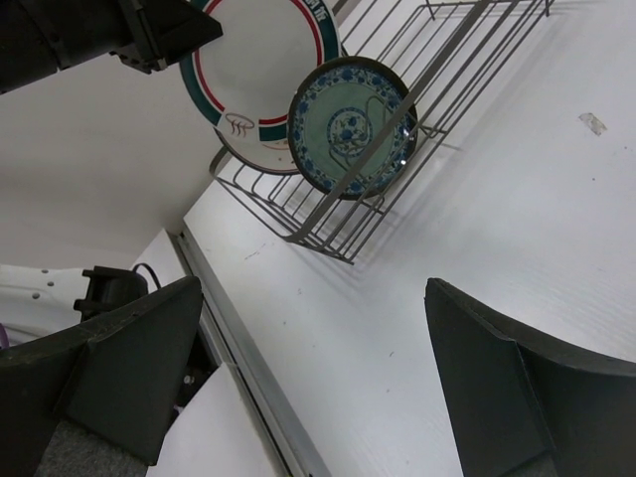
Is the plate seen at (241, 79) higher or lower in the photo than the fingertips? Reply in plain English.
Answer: In the photo, the plate seen at (241, 79) appears higher than the fingertips.
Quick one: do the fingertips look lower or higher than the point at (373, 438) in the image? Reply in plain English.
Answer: In the image, the fingertips appear higher than the point at (373, 438).
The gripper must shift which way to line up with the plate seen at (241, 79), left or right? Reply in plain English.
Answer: For alignment with the plate seen at (241, 79), the direction of travel is left.
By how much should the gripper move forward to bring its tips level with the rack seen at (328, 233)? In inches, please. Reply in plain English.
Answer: The gripper's remaining advance to be level with the rack seen at (328, 233) is 9.1 in.
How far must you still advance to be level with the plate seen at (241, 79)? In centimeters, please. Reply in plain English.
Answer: Projected onto the approach axis, the distance from the fingertips to the plate seen at (241, 79) comes to 31.7 cm.
